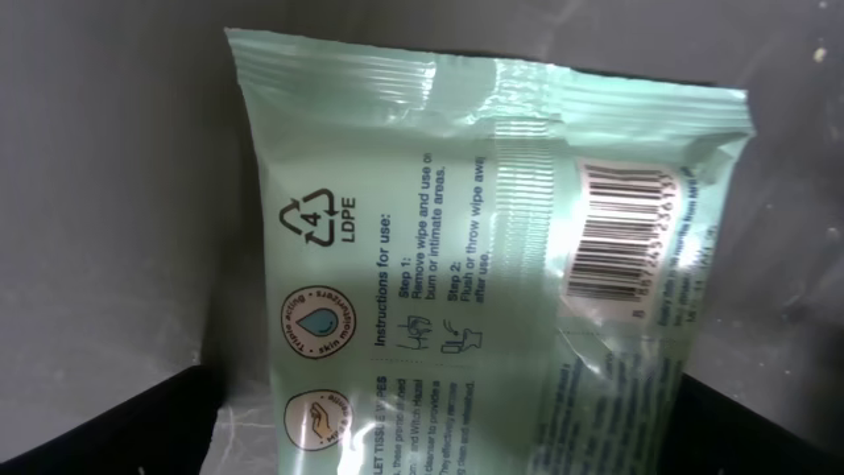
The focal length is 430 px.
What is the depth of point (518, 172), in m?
0.071
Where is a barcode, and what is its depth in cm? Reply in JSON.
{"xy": [631, 193], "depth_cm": 7.2}
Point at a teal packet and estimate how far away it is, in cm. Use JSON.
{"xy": [493, 190], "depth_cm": 7.0}
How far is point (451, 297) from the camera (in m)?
0.073
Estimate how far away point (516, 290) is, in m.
0.073
